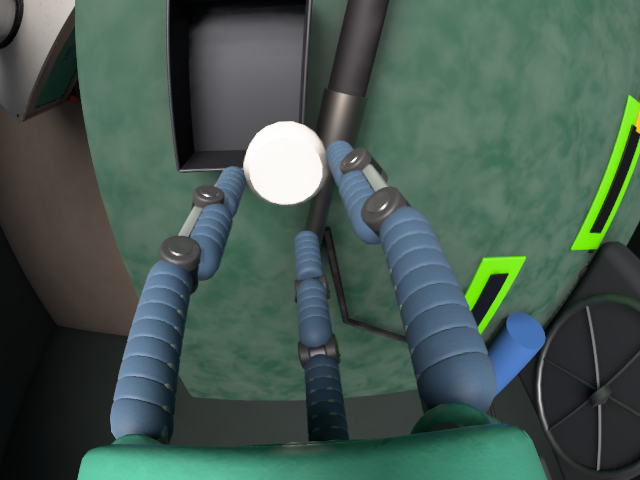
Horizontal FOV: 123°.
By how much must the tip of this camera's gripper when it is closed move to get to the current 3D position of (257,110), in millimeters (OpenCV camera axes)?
(-39, -92, 75)

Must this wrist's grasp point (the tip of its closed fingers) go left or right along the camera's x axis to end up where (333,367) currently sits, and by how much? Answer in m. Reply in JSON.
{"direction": "right", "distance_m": 0.021}

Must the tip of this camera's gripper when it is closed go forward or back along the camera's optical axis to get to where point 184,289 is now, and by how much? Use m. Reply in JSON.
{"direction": "back", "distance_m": 0.079}

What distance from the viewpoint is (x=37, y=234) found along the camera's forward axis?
43.50 inches

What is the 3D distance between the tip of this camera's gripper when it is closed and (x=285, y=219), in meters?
0.150

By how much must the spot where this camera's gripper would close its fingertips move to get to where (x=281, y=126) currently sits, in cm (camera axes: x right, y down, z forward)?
(-0.6, -4.0, -1.3)

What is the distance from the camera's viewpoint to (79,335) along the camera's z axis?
4.975 ft

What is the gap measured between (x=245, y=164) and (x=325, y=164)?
4.4cm

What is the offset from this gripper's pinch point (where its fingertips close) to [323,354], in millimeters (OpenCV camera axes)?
(16, 72, -37)

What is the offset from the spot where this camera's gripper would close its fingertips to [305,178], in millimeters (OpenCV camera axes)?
(7, -13, -3)

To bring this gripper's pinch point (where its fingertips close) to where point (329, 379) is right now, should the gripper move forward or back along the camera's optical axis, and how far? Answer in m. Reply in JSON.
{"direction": "back", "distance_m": 0.049}

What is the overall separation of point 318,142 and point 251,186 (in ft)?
0.147

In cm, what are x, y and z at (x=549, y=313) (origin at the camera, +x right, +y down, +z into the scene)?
(49.8, 15.9, 50.2)

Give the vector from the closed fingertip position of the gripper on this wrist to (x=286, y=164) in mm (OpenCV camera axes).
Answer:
(-3, -20, -9)

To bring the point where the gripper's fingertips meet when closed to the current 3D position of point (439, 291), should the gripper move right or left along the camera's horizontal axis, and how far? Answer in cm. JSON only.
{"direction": "right", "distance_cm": 4.0}

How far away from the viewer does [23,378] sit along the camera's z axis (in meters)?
1.068

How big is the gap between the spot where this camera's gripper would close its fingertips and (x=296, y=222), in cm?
15.2

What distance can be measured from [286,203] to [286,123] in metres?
0.046

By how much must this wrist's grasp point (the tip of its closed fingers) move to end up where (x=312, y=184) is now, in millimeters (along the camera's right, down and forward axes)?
(11, -10, 0)

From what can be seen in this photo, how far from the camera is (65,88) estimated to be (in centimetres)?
68.3
